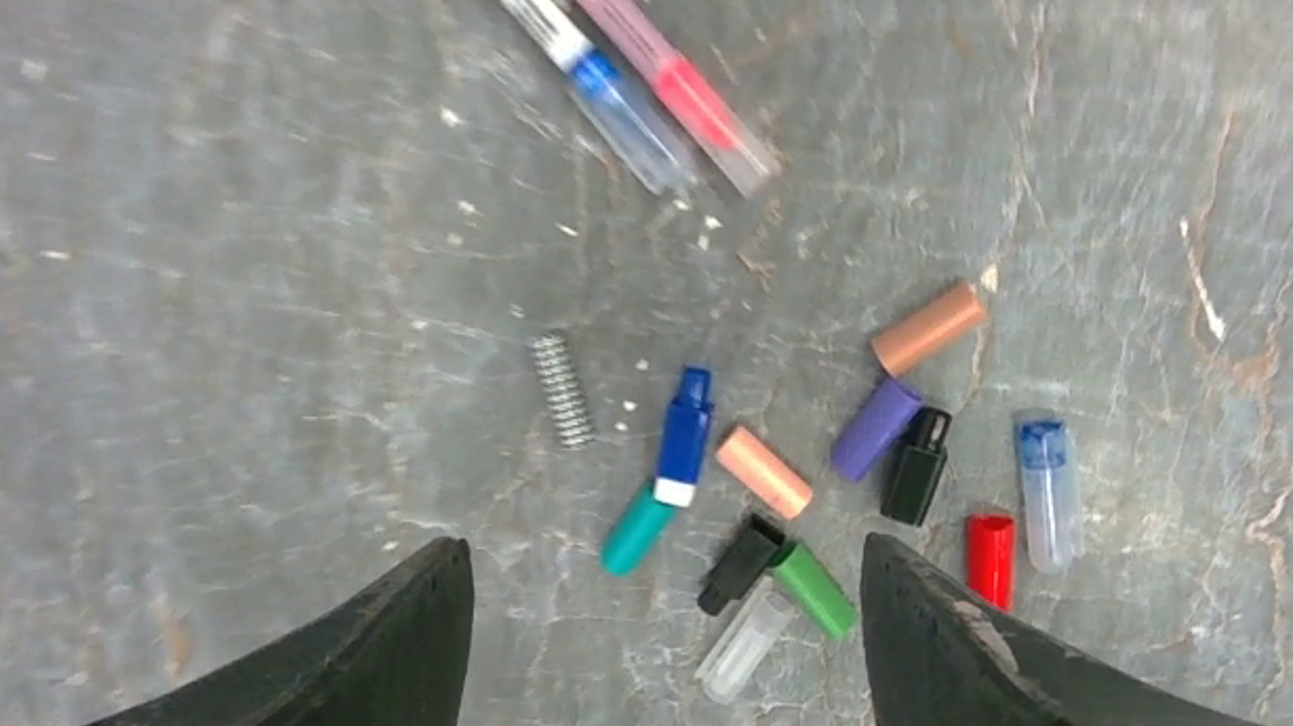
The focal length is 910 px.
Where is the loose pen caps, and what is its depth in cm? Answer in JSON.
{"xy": [763, 472], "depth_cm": 27.1}
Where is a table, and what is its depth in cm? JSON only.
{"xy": [87, 249], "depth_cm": 30.7}
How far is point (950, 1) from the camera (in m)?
0.232
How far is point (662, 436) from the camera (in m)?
0.283
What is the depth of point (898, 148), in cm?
24.5
